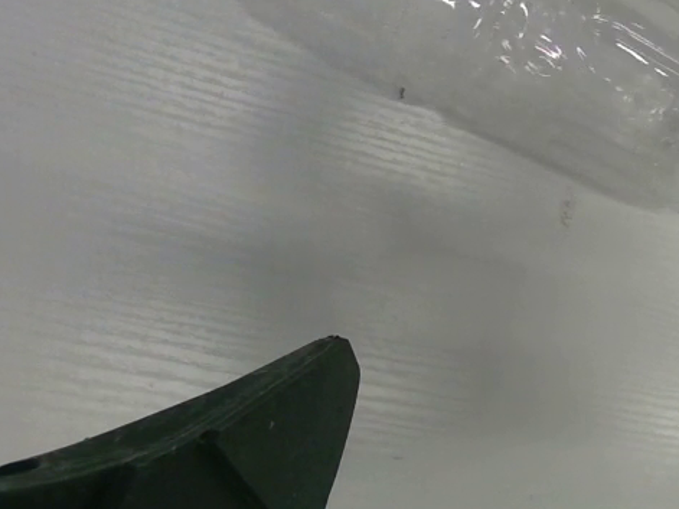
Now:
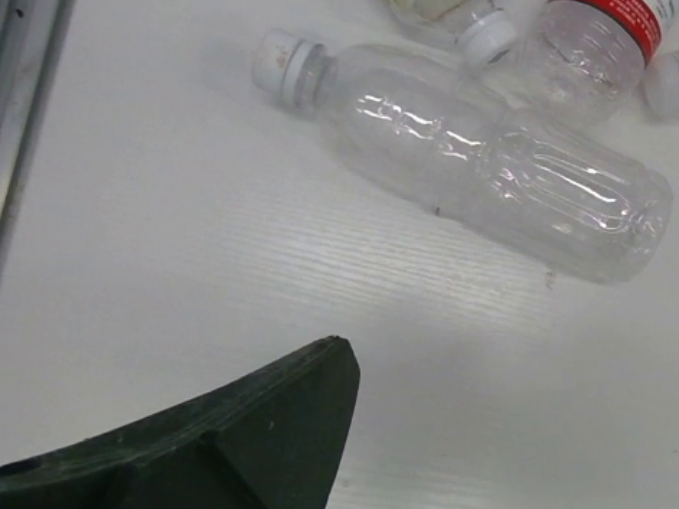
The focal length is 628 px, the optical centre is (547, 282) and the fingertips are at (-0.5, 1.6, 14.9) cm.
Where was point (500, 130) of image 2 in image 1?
out of view
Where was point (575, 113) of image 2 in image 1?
out of view
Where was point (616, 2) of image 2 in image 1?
out of view
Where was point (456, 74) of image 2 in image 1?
out of view
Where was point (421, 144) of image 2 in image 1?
out of view
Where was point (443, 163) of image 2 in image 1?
[423, 14]
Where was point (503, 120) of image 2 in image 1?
out of view
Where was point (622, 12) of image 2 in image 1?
out of view
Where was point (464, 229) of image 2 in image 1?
[448, 127]
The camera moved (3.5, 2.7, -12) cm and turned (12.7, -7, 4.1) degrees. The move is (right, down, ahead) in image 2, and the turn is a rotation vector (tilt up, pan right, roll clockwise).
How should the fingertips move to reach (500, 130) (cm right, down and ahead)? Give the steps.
Same point in image 1: out of view, so can't triangulate
Estimated depth ≈ 33.2 cm
Right of the camera = (x - centre x) · depth / focal length = (500 - 547) · 33.2 / 628 = -2.5 cm
Down from the camera = (y - centre y) · depth / focal length = (130 - 282) · 33.2 / 628 = -8.0 cm
Offset = (right, down, depth) - fingertips = (-2.5, -8.0, 33.2) - (-0.5, 1.6, 14.9) = (-2.0, -9.6, 18.3) cm
Is that point where the fingertips would close? no
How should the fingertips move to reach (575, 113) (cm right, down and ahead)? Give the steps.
Same point in image 1: out of view, so can't triangulate
Estimated depth ≈ 33.7 cm
Right of the camera = (x - centre x) · depth / focal length = (575 - 547) · 33.7 / 628 = 1.5 cm
Down from the camera = (y - centre y) · depth / focal length = (113 - 282) · 33.7 / 628 = -9.1 cm
Offset = (right, down, depth) - fingertips = (1.5, -9.1, 33.7) - (-0.5, 1.6, 14.9) = (2.0, -10.7, 18.8) cm
Is that point where the fingertips would close? no
